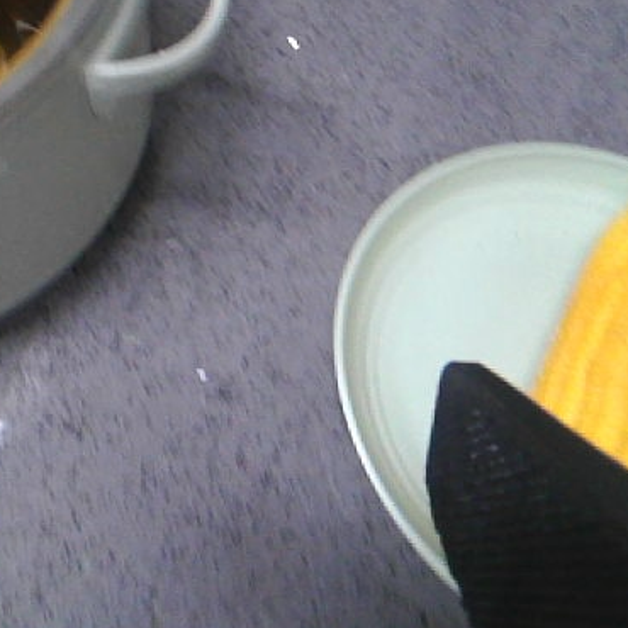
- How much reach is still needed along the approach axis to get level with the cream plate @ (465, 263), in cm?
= 22.5
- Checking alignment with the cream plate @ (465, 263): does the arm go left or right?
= right
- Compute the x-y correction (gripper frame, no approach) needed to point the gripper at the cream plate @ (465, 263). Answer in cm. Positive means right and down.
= (11.9, 7.9)
